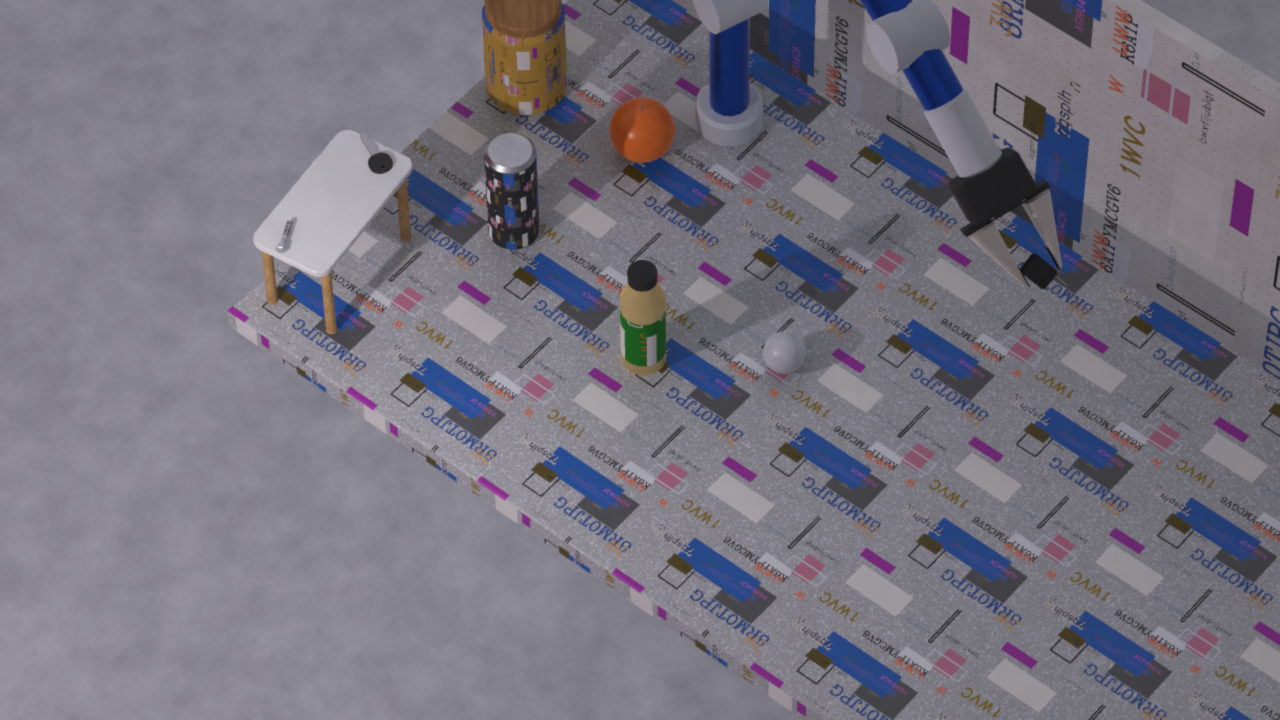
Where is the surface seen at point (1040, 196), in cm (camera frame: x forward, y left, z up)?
(486.7, -37.6, 15.3)

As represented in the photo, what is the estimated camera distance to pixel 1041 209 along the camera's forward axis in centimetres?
487.2

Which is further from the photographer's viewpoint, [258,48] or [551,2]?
[258,48]

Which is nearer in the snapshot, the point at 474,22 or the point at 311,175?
the point at 311,175

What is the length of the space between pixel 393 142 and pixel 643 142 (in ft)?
3.429

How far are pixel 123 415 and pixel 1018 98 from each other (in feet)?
4.240

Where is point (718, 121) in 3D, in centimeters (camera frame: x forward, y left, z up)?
(539.9, -8.2, 24.8)

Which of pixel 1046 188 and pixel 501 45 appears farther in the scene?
pixel 501 45

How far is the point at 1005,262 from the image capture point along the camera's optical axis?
4884 mm

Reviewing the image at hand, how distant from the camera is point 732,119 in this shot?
540.1 centimetres

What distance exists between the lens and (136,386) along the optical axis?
6147mm

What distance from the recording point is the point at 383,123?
20.944 feet

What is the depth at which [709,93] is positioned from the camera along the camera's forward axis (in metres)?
5.408

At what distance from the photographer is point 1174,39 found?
5124 mm

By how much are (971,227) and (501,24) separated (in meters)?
0.691

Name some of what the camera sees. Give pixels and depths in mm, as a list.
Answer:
- plug (1039, 272): 4888 mm
- can (512, 191): 5262 mm

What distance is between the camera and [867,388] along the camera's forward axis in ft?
17.172

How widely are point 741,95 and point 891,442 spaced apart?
0.429 meters
